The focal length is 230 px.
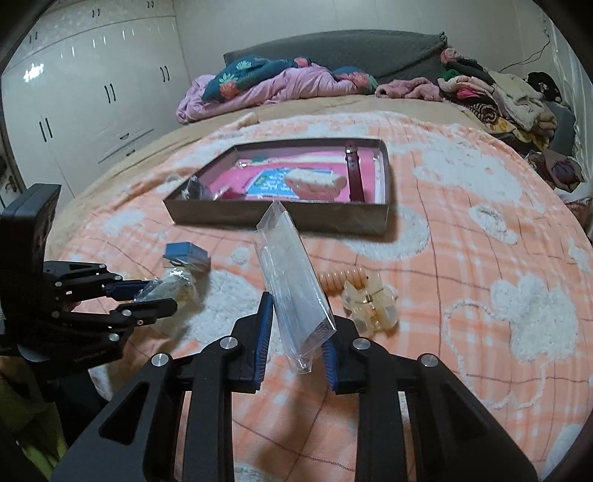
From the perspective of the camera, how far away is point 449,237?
19.8cm

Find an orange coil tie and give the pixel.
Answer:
(341,279)

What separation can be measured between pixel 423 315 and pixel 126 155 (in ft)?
8.651

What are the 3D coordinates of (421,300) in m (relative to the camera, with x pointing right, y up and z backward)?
(0.102, -0.045, -0.158)

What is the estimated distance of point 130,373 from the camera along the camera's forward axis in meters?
0.147

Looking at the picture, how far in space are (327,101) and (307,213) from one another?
3.732 ft

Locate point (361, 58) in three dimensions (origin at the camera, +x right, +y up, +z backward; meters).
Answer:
(0.561, 1.550, -1.378)

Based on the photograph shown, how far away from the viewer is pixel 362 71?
1144 millimetres

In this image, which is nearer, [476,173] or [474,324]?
[474,324]

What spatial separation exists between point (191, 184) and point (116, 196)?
40.5 centimetres

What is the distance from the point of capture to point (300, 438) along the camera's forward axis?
10.5cm

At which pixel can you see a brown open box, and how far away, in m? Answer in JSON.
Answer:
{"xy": [278, 192], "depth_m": 0.314}

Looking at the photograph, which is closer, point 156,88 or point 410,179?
point 410,179

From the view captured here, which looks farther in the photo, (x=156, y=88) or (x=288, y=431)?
(x=156, y=88)

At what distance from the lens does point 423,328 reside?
142 millimetres

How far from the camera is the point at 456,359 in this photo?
115 millimetres

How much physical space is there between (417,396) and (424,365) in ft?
0.038

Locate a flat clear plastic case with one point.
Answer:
(292,281)

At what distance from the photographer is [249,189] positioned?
337mm

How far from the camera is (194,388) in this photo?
52 mm
